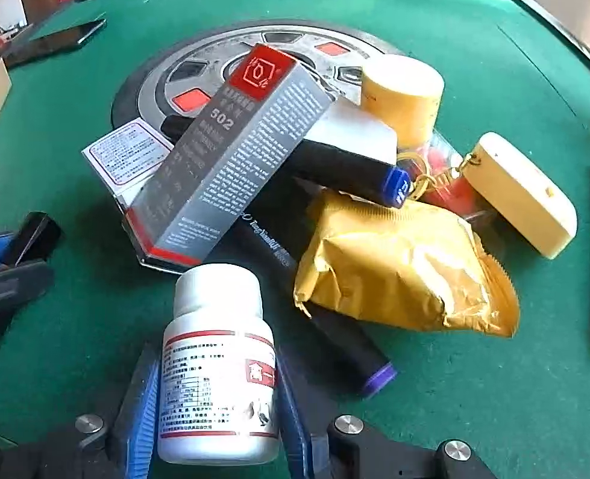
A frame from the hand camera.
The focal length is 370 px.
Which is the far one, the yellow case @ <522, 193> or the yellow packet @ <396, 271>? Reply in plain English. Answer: The yellow case.
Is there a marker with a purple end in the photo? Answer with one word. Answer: Yes
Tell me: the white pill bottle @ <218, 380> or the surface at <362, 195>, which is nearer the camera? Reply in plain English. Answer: The white pill bottle @ <218, 380> is nearer.
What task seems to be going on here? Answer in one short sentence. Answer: A gripper seems to be picking up an item from a cluttered pile on a table.
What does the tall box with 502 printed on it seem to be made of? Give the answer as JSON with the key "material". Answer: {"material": "cardboard"}
